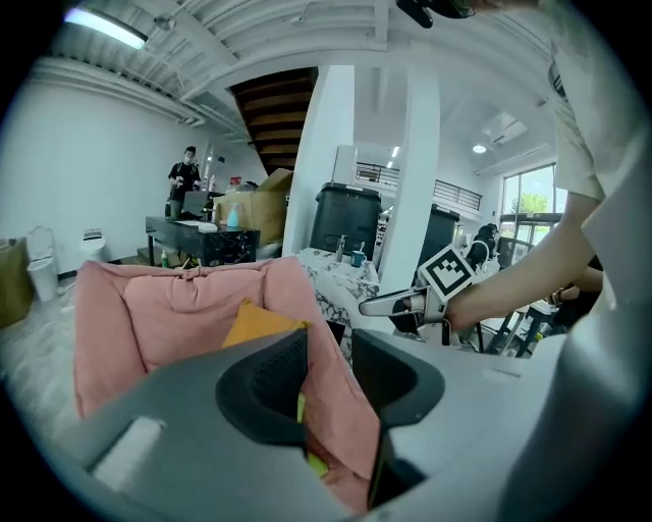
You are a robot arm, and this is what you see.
Hey, which is nearer the camera, the spot at pixel [395, 163] or the spot at pixel [435, 206]?
spot at pixel [435, 206]
Is the separation between the spot at pixel [436, 319] and the camera under 0.094 m?
No.
What's the camera depth reading for the spot at pixel [312, 175], in metres?
1.386
What's the depth of the spot at pixel [428, 196] in this frame, in metres?
0.842
How far does the spot at pixel [254, 313] lie from the point of view of this shot, in metres?
0.339
How far away from the viewer does the spot at pixel [226, 192] sit, in metres?
1.328
Please compute the straight-line distance between the spot at pixel [436, 319] and the spot at pixel [428, 196]. Use metres.
0.938
